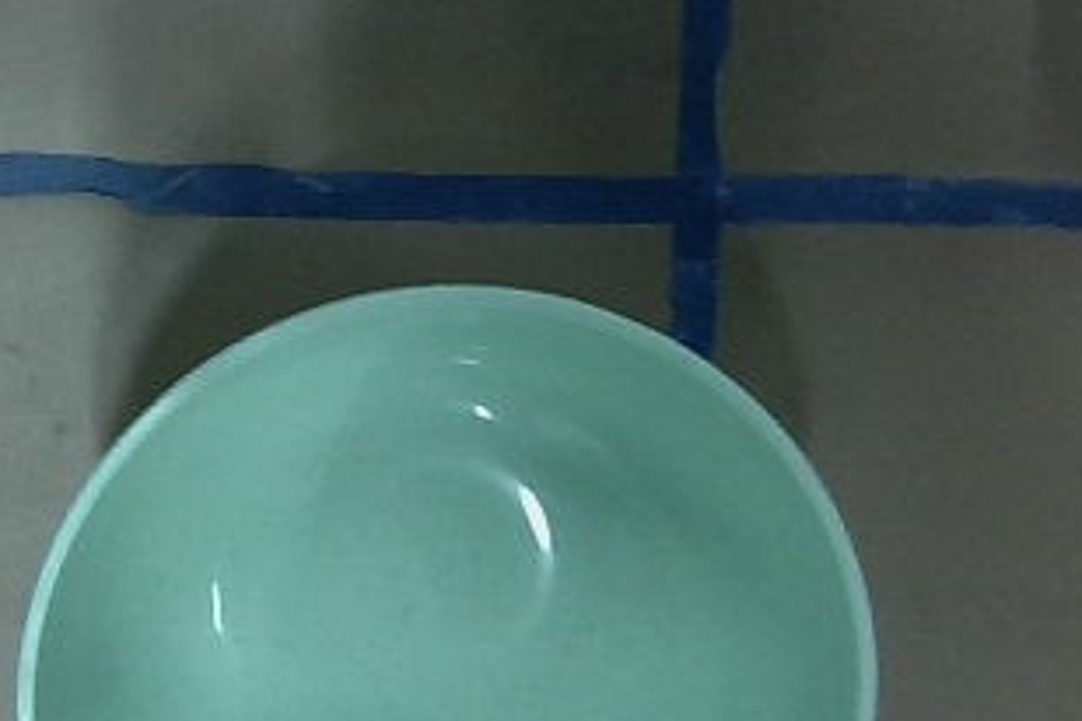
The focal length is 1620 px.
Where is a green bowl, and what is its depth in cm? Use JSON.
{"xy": [449, 673], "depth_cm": 34.9}
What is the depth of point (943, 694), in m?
0.367
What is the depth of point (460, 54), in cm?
32.7
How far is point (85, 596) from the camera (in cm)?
28.5
